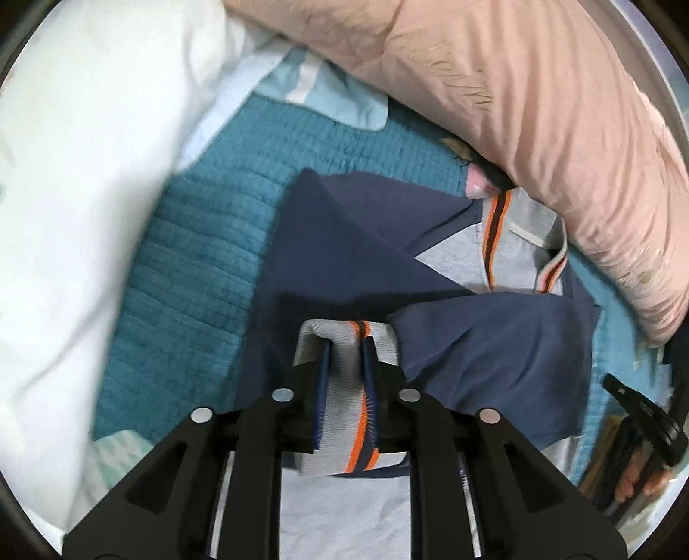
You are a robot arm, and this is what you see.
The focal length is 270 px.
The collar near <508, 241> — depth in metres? It's about 0.220 m away.
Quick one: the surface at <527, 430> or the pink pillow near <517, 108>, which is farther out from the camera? The surface at <527, 430> is farther.
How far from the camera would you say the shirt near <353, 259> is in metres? About 0.165 m.
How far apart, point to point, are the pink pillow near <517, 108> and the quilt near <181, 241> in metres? Approximately 0.261 m.
